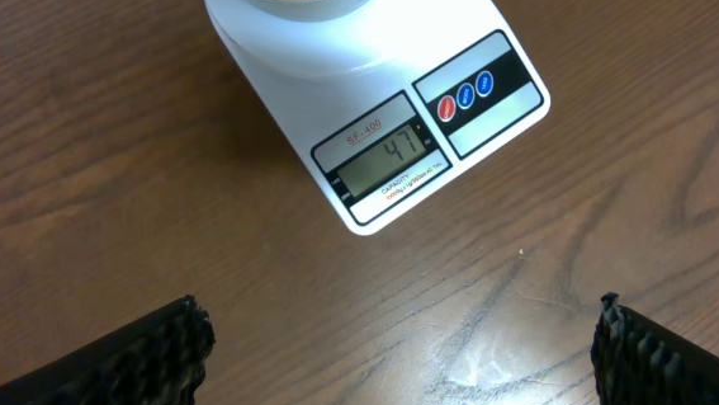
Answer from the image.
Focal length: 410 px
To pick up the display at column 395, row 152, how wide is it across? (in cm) 2.0 cm
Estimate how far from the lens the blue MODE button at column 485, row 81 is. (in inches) 10.0 in
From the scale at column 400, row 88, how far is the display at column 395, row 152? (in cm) 3.9 cm
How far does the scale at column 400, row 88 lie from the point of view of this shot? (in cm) 24.8 cm
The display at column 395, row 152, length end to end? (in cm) 5.1 cm
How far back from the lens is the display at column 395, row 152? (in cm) 24.8 cm
